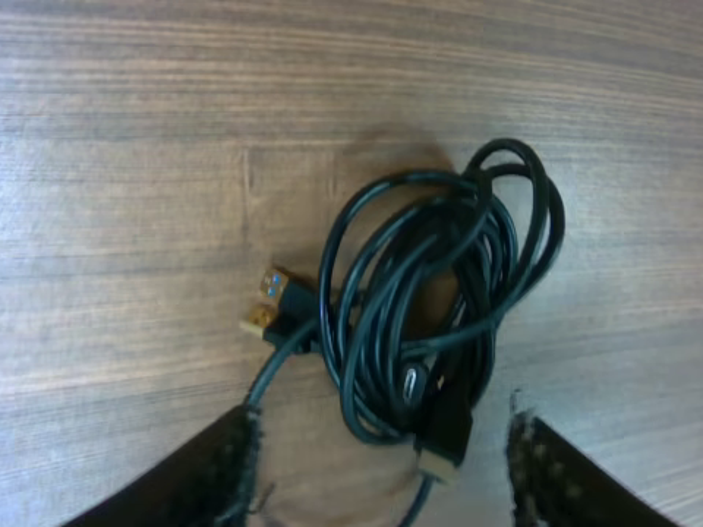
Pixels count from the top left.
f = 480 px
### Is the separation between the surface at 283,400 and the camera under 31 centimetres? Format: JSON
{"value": true}

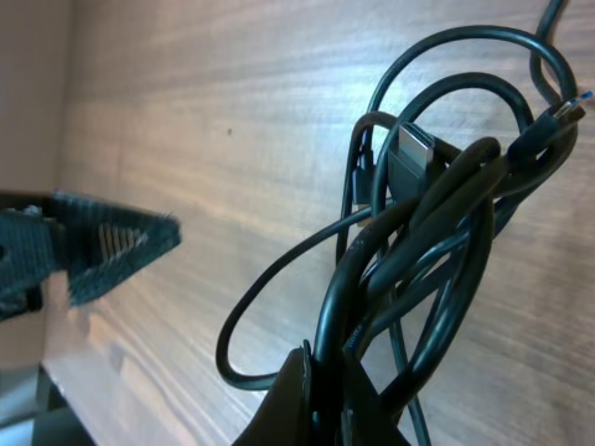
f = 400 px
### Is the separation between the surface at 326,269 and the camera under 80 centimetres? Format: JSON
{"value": true}

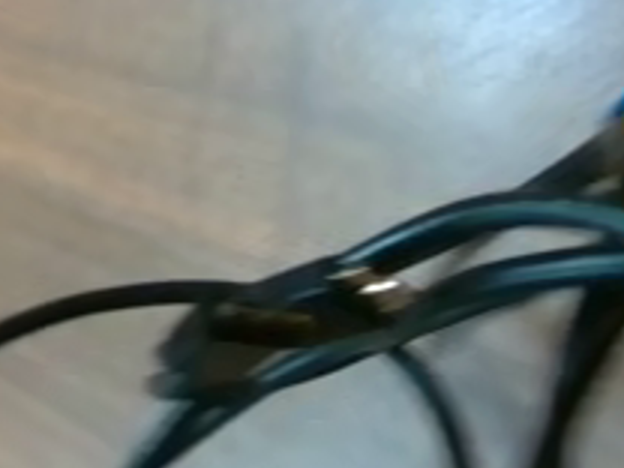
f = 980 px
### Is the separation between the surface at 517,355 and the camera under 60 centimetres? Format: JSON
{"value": true}

